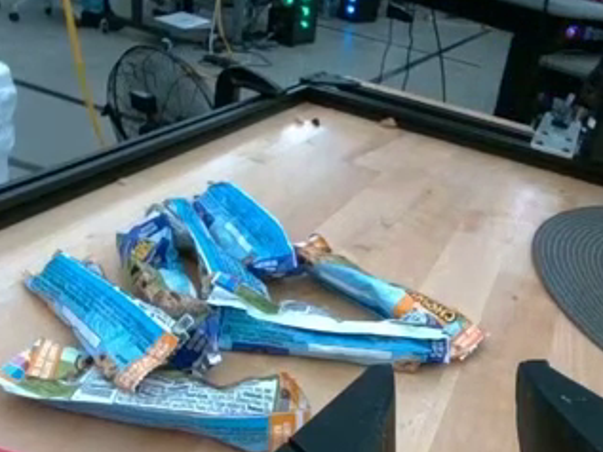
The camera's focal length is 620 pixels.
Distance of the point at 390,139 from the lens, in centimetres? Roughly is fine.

about 69 cm

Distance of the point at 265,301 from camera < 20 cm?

no

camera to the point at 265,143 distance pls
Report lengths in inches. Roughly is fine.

about 24 in

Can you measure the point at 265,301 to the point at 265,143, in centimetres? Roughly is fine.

about 30 cm

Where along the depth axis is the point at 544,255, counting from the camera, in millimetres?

about 468 mm

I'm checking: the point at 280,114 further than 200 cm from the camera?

no

